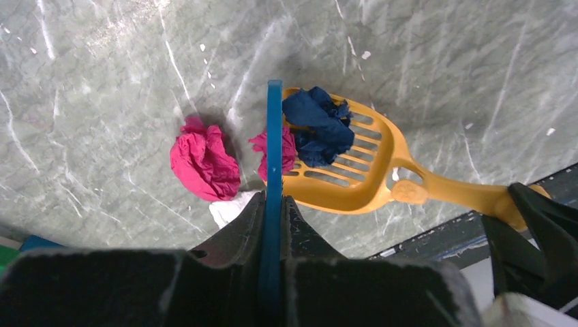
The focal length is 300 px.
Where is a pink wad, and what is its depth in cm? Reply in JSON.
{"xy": [205, 168], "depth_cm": 22.2}
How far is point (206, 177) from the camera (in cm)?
22.4
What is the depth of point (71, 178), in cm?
25.5
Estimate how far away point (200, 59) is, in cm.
21.9
